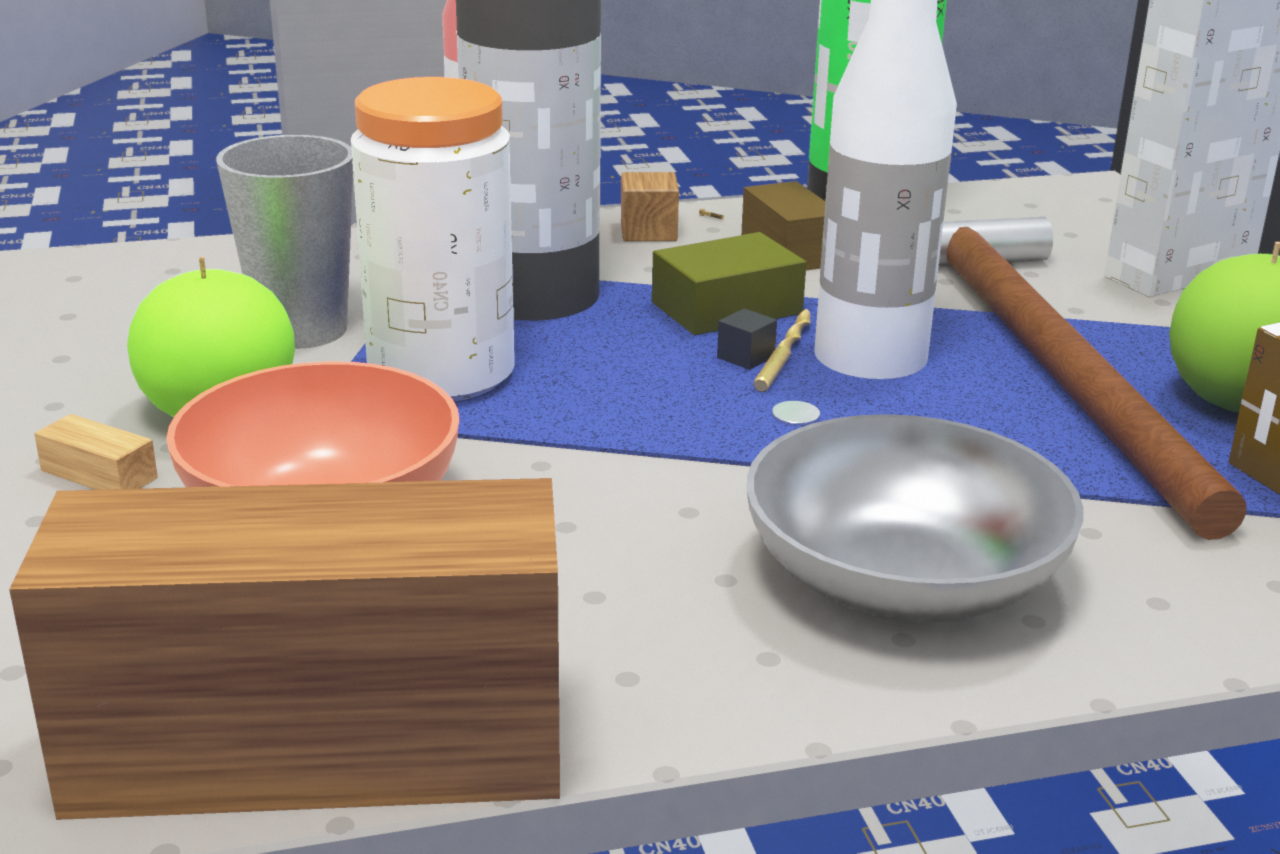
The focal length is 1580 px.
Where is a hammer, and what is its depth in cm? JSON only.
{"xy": [1088, 369], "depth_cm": 78.0}
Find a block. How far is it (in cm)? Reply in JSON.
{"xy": [786, 218], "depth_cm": 93.3}
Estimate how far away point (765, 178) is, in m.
3.440
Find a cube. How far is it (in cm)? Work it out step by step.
Position in the image: (649, 206)
Edge pixels: (650, 172), (650, 240)
Size in pixels = 240 - 172 = 68 px
Actual size ≈ 4.3 cm
Depth = focal length × actual size / size in pixels = 1580 × 4.3 / 68 = 99.9 cm
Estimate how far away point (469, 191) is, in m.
0.733
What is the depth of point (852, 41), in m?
0.943
